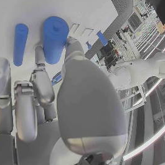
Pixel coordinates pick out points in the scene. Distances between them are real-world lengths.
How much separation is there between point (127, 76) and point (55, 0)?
0.399 meters

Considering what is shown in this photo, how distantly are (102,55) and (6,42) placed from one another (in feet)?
6.812

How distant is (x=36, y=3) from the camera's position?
0.059 m

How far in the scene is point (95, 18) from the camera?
17.8cm

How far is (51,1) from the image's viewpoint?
0.228 ft

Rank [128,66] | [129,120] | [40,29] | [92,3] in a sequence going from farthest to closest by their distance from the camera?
1. [129,120]
2. [128,66]
3. [92,3]
4. [40,29]

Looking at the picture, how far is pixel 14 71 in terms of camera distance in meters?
0.110

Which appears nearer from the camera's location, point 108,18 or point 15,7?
point 15,7

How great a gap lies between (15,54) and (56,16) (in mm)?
65

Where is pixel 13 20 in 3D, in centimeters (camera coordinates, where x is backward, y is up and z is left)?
(-5.2, 4.8, 6.4)

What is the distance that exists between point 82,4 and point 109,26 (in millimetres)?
301

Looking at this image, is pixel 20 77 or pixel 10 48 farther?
pixel 20 77

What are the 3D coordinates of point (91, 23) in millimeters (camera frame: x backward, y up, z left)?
(-187, 112, -28)

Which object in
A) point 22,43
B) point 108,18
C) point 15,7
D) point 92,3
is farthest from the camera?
point 108,18

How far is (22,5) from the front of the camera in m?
0.049

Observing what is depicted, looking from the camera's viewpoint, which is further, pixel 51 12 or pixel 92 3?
pixel 92 3

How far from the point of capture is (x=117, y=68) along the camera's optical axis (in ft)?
1.311

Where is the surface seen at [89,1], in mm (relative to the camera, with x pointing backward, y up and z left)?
(-116, 106, -18)

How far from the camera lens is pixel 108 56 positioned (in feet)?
6.420

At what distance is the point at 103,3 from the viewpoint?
15.2cm

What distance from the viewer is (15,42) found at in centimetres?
6.3

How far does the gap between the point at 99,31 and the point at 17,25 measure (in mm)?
252
